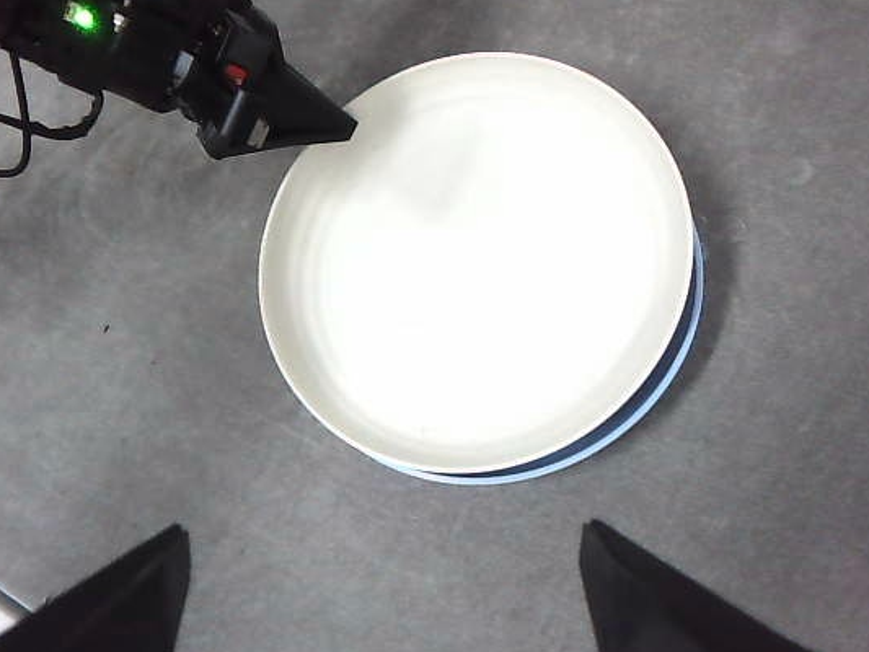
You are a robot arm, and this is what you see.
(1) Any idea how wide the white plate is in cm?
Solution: about 21.1 cm
